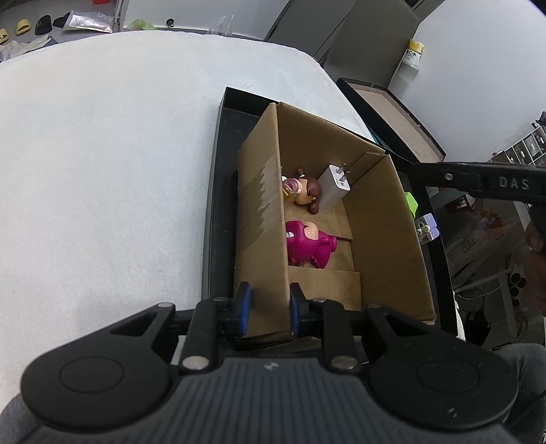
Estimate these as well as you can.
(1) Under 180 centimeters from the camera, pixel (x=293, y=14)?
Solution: Yes
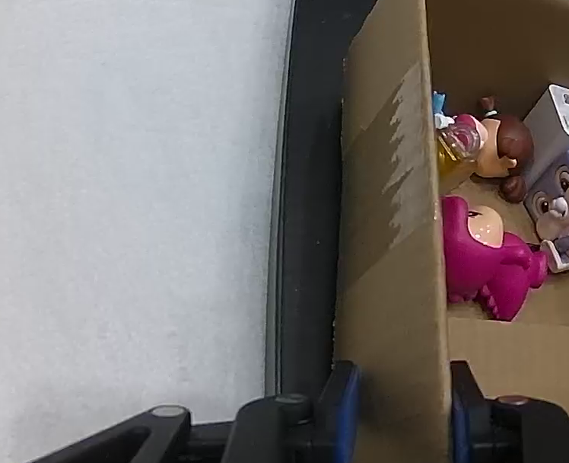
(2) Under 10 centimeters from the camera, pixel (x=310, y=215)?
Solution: No
